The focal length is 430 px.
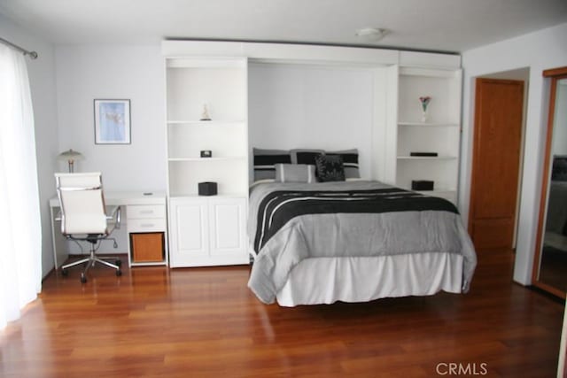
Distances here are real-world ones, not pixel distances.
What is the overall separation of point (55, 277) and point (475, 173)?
15.2 feet

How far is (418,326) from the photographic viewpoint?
310 cm

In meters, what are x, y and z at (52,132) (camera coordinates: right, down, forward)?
(-2.43, -0.60, 4.51)

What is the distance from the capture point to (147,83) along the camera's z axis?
4762mm

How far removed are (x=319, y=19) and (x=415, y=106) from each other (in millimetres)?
2081

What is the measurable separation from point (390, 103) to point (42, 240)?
3938 mm

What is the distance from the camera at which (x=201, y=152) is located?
462 centimetres

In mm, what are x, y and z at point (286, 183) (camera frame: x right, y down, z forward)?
(33, -56, 4523)

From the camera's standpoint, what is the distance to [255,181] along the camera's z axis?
15.7ft

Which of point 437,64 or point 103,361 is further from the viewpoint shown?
point 437,64

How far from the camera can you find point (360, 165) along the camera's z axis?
5316 millimetres

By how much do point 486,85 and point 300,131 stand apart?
220 centimetres

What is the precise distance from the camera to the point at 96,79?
185 inches

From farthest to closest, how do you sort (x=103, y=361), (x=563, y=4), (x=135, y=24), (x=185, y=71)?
(x=185, y=71) → (x=135, y=24) → (x=563, y=4) → (x=103, y=361)

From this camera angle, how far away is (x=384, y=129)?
16.5 ft

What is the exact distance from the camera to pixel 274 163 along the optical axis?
485 cm

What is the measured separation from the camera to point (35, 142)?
4.08 metres

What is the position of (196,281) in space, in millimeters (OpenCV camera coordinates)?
(-832, 878, 4082)

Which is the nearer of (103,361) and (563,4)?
(103,361)

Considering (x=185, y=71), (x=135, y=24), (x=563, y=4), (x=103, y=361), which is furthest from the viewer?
(x=185, y=71)

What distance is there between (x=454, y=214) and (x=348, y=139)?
7.09 ft

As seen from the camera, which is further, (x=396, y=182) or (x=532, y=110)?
(x=396, y=182)

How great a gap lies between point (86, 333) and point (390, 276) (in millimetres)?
2197
